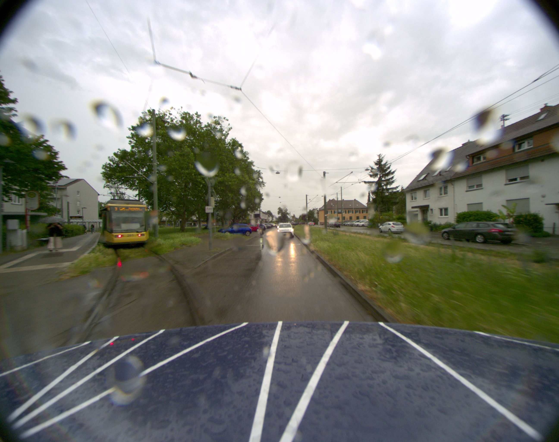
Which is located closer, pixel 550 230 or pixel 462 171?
pixel 550 230

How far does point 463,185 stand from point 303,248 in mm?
23224

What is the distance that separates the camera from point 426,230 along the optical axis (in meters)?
25.1

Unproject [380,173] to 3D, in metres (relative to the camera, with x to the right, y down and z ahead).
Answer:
(20.62, -10.09, 40.28)

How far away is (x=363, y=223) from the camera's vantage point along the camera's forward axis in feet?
164

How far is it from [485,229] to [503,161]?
11587mm

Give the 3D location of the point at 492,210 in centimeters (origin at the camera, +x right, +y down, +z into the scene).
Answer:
(2128, -128, 1972)

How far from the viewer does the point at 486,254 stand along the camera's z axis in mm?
8527

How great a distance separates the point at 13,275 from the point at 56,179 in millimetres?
8038

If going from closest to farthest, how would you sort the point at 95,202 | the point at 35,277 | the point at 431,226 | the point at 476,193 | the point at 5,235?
the point at 35,277
the point at 5,235
the point at 476,193
the point at 431,226
the point at 95,202

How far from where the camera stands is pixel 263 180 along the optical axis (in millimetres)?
55610

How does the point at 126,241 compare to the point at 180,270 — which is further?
the point at 126,241

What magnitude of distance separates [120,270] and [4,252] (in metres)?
8.05

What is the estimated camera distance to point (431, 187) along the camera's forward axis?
1095 inches

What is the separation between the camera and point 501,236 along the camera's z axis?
12256mm

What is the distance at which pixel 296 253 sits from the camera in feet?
35.0

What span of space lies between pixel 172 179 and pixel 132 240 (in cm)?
1146

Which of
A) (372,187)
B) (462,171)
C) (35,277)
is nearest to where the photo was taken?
(35,277)

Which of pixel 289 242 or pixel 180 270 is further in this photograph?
pixel 289 242

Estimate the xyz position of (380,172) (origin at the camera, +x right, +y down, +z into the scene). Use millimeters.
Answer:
(20479, -10316, 40092)

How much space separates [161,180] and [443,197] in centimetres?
3360

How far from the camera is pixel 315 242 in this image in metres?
11.9

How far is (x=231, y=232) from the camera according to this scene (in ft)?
73.1
